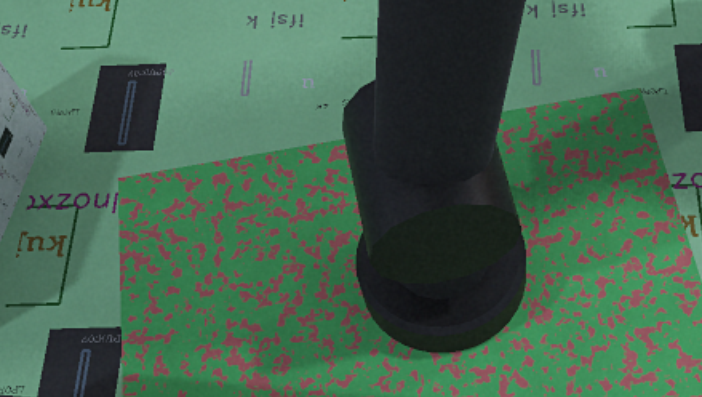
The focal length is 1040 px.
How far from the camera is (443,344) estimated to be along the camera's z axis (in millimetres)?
625

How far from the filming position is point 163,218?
72.0cm

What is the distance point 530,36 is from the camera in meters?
0.757

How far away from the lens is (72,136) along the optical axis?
0.765 m

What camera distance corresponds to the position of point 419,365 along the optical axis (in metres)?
0.639

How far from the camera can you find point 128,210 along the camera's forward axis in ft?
2.384

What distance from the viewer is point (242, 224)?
0.708 m

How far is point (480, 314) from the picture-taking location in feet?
2.009
